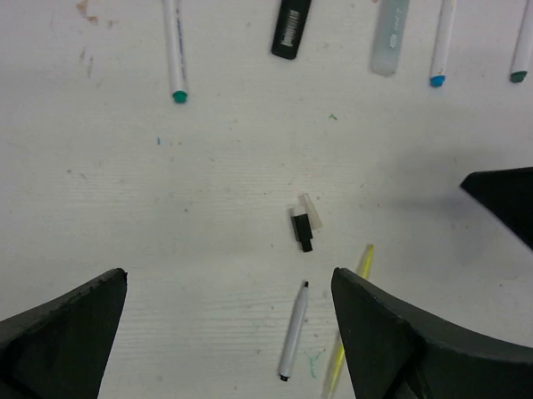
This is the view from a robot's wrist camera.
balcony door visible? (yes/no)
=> No
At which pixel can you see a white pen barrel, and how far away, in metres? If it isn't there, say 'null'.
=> column 294, row 332, 0.31 m
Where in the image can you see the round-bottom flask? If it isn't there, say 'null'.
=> null
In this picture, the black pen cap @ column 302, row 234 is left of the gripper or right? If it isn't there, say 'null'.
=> right
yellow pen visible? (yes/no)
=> Yes
